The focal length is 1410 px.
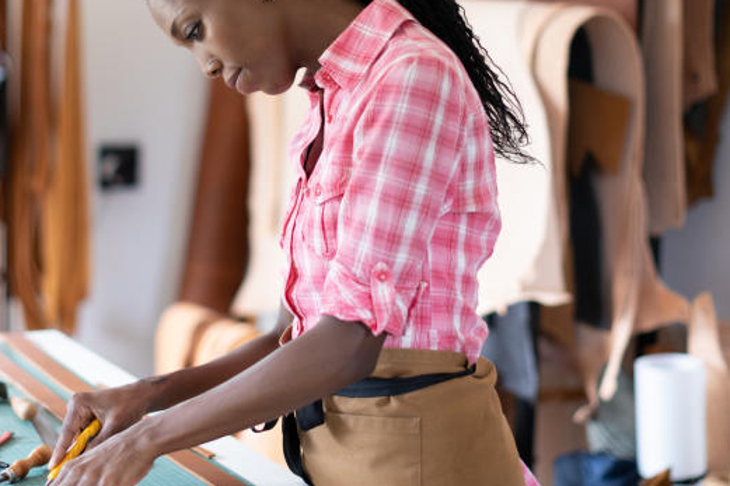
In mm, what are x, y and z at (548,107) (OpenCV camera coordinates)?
(361, -268, 2795)

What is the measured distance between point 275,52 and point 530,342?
4.76ft

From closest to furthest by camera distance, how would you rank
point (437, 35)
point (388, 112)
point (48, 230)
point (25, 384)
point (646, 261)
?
point (388, 112)
point (437, 35)
point (25, 384)
point (646, 261)
point (48, 230)

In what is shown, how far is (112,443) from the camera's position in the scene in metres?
1.51

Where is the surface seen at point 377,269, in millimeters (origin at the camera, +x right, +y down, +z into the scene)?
(13, 28, 1472)

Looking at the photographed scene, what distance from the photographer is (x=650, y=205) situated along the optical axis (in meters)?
2.98

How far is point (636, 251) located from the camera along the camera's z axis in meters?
2.87

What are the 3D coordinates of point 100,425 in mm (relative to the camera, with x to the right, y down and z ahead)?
(-328, 226, 1732)

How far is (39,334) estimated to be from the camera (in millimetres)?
2529

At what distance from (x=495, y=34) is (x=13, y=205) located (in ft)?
5.24

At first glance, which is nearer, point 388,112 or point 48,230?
point 388,112

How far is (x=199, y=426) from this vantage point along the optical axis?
151 cm

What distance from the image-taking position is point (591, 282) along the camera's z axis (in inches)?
118

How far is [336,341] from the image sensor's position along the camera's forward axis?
1.49m

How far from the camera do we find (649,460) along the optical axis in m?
2.74

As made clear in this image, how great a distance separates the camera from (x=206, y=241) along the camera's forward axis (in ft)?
13.4

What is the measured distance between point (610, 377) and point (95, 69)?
1.92 meters

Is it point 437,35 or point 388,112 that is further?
point 437,35

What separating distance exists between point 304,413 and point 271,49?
1.41 feet

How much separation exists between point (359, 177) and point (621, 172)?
1.49m

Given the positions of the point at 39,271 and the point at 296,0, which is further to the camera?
the point at 39,271

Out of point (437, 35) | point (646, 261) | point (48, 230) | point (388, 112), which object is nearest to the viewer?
point (388, 112)

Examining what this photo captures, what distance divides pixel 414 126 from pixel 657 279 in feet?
5.06
